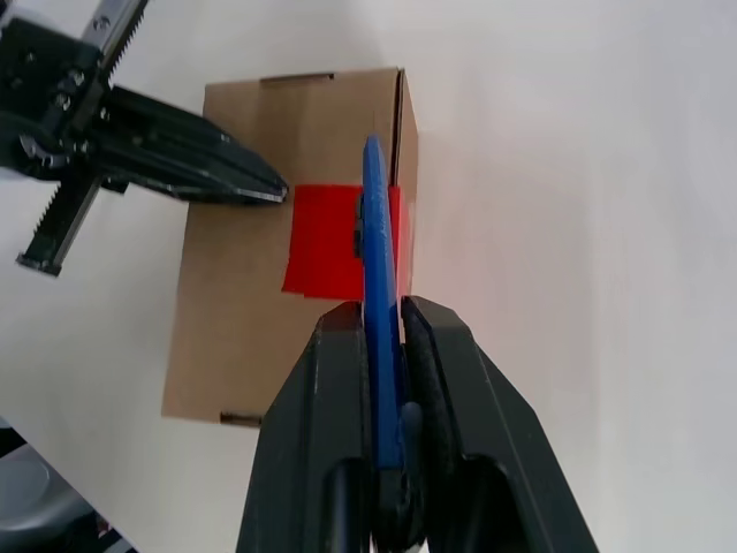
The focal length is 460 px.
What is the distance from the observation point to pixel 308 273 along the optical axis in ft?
0.512

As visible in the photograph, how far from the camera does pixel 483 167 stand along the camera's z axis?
0.217 meters

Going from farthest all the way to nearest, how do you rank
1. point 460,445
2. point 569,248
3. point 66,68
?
point 569,248 → point 66,68 → point 460,445

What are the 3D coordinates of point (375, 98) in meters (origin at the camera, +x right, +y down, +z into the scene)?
(0.005, -0.063, 0.161)

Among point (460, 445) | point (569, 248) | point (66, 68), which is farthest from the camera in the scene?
point (569, 248)

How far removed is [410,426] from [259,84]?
15.5cm

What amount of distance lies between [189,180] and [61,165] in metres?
0.045

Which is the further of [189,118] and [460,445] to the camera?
[189,118]

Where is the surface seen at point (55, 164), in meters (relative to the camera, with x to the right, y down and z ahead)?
(-0.104, -0.038, 0.153)

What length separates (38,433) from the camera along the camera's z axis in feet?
0.860

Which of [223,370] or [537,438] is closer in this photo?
[537,438]

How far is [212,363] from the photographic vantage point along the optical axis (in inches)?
6.11

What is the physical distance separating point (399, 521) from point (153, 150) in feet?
0.462

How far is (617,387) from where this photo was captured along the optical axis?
0.190 m

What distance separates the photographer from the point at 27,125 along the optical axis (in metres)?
0.137

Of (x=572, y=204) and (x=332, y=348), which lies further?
(x=572, y=204)

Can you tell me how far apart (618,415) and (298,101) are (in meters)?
0.181

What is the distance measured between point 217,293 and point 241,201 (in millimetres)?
34

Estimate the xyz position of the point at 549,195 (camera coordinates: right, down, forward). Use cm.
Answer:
(8.6, -3.7, 20.7)

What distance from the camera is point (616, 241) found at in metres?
0.199

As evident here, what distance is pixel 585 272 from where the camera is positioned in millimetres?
200

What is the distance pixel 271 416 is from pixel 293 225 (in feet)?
0.348

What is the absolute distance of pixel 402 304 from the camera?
0.088m
